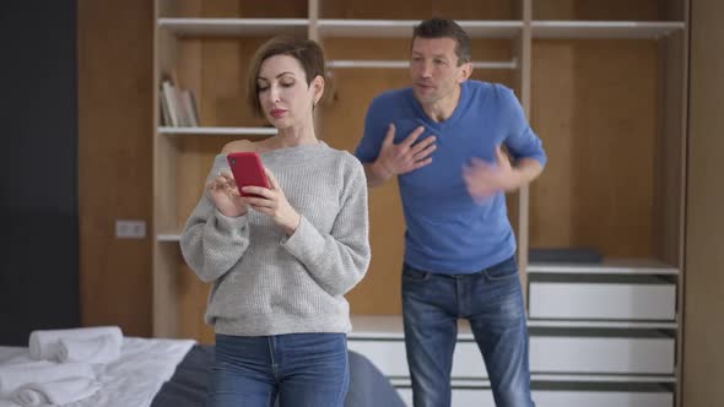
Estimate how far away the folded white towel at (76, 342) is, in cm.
235.5
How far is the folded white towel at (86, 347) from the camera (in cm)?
235.4
